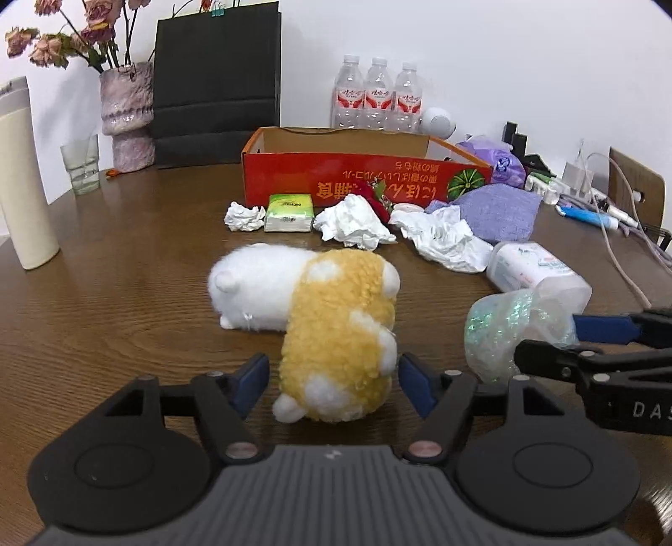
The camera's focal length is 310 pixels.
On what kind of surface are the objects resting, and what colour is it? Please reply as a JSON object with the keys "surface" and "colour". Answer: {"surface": "wooden table", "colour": "brown"}
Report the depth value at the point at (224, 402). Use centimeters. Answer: Estimated at 8.0 cm.
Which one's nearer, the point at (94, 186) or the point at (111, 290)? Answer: The point at (111, 290), by the look of it.
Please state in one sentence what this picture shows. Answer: The picture shows a robotic gripper with its jaws on either side of a yellow and white plush toy on a cluttered wooden table.
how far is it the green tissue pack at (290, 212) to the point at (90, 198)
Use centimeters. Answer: It comes to 41.3 cm.
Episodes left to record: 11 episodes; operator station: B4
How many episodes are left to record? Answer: There are 11 episodes left to record.
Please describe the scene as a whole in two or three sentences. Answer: A black gripper reaches over a brown wooden table towards a yellow and white plush toy, with a white fluffy item just behind it. Crumpled white tissues, a green and white packet, a red box and several bottles are arranged further back. A vase of dried flowers and a black paper bag stand at the rear, in front of a white wall.
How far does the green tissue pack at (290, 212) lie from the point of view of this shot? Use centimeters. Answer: Estimated at 31.3 cm.
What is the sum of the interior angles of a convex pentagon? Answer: The interior angles of a convex pentagon add up to 540 degrees.
